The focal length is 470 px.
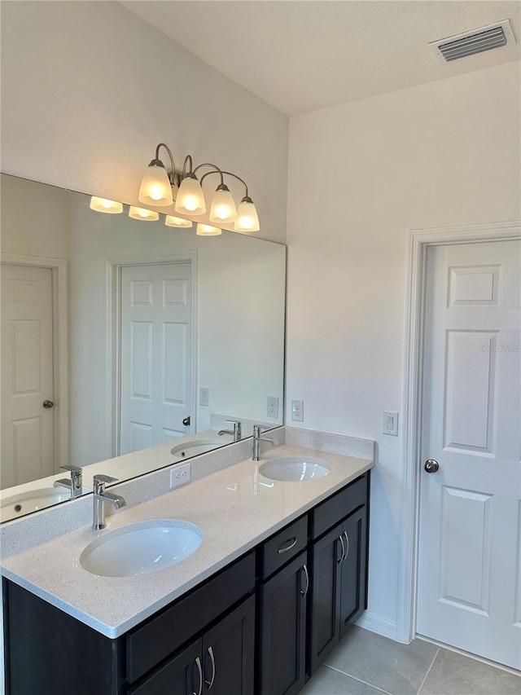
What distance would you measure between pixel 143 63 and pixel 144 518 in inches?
68.4

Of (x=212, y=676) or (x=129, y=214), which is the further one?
(x=129, y=214)

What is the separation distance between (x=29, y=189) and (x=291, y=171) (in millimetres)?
1629

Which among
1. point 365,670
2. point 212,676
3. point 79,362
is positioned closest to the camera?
point 212,676

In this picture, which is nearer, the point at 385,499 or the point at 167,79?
the point at 167,79

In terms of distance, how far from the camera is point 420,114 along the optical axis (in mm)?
2342

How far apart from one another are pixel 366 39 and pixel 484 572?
249 cm

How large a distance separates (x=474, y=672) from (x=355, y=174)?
8.29ft

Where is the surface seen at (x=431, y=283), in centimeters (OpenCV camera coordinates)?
(87, -32, 242)

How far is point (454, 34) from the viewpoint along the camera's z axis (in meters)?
1.91

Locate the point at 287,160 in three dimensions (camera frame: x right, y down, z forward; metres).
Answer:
(0.16, -1.08, 2.76)

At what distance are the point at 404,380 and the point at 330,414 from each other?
1.53 feet

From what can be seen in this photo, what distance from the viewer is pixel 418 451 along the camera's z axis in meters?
2.46

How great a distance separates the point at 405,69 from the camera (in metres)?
2.18

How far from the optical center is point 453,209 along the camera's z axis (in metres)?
2.28

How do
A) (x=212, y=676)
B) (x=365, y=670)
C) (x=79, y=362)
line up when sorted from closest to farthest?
(x=212, y=676) → (x=79, y=362) → (x=365, y=670)

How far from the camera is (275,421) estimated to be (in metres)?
2.77

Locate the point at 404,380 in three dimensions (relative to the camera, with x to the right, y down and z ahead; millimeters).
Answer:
(729, 169, 2410)

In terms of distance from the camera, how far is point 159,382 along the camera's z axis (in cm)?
209

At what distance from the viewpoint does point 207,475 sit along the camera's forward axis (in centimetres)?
225

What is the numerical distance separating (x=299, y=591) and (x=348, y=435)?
90cm

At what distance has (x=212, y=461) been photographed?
2.29m

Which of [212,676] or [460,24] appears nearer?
[212,676]
